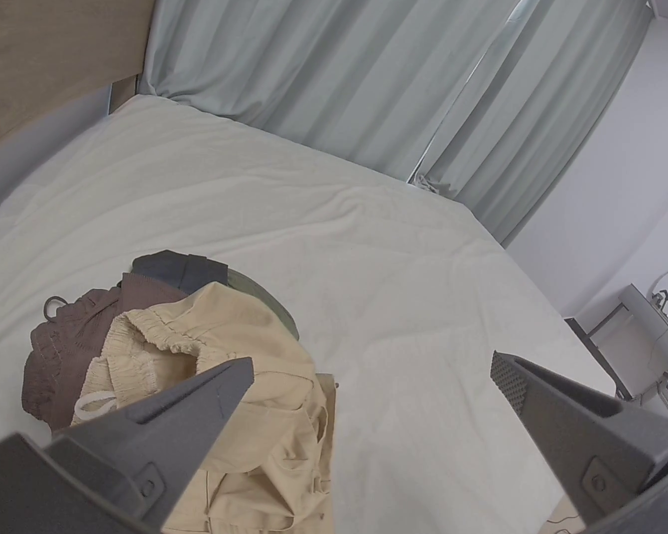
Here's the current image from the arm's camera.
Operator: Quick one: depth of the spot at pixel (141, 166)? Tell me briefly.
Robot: Approximately 51.5 centimeters.
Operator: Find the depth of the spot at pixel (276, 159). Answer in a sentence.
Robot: That's 87.1 centimeters.
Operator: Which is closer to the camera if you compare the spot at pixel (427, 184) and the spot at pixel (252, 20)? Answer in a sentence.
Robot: The spot at pixel (252, 20) is closer.
